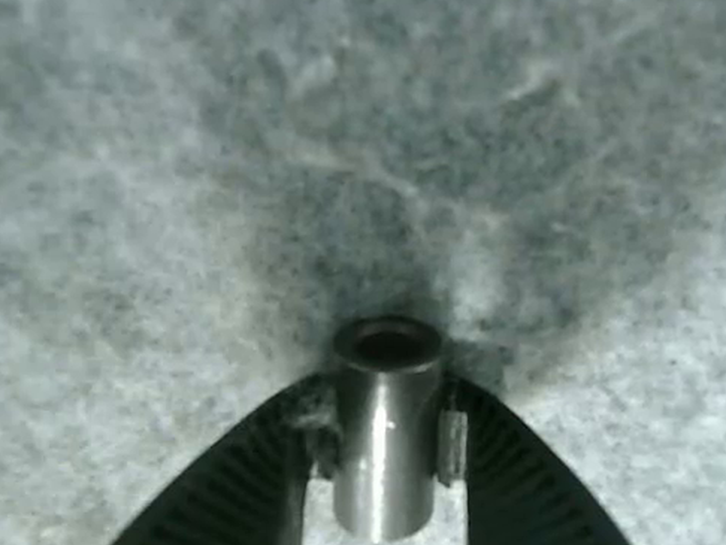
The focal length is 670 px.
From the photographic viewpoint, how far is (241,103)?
0.12 metres

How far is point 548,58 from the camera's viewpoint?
112 millimetres

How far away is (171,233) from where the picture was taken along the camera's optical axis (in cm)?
13.3

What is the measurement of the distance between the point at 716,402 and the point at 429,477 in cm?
6.8

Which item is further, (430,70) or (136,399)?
(136,399)

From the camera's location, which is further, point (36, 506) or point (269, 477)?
point (36, 506)

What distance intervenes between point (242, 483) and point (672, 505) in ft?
0.35

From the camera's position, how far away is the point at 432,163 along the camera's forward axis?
0.401 ft

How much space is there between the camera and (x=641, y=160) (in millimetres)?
118

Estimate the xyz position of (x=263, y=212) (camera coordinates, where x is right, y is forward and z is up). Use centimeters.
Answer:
(-1.9, 13.0, 1.1)

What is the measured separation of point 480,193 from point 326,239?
1.22 inches

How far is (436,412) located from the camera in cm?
11.3

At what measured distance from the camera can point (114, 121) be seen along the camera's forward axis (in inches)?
4.89

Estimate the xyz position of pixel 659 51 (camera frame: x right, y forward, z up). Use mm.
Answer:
(50, 109, 37)

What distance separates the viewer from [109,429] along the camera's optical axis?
0.16 metres

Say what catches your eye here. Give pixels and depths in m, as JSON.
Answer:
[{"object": "sleeve", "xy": [384, 484], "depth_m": 0.112}]

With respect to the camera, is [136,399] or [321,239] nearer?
[321,239]

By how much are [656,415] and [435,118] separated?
0.265 ft
